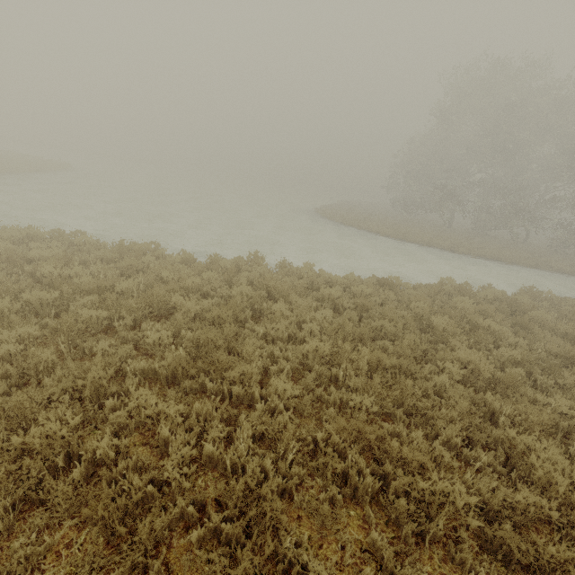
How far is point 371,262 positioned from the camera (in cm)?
1619

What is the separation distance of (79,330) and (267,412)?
4301 mm

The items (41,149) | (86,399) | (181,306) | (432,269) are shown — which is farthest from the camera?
(41,149)

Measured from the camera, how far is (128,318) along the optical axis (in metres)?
5.95

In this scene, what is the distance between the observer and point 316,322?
24.3 ft

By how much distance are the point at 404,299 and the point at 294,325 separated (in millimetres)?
4915

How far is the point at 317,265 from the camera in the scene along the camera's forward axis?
1387 cm

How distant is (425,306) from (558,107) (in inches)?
1238

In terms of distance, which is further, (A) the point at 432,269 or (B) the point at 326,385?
(A) the point at 432,269

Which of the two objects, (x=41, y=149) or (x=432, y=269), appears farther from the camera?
(x=41, y=149)

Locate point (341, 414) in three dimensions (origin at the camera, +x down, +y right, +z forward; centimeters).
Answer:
(222, 95, 503)

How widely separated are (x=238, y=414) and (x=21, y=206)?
18383mm

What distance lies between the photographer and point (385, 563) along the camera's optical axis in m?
2.96

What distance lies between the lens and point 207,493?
11.5 feet

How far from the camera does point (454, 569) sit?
3.20 metres

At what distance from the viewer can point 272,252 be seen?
49.8ft

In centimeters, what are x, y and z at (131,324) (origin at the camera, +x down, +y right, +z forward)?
(77, -321, 592)

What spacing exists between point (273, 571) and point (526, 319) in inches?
406

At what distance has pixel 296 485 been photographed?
3725mm

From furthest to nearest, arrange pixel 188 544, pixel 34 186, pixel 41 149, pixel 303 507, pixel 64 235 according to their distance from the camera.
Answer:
pixel 41 149 → pixel 34 186 → pixel 64 235 → pixel 303 507 → pixel 188 544

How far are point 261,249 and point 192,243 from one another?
138 inches

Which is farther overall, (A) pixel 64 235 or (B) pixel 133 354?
(A) pixel 64 235
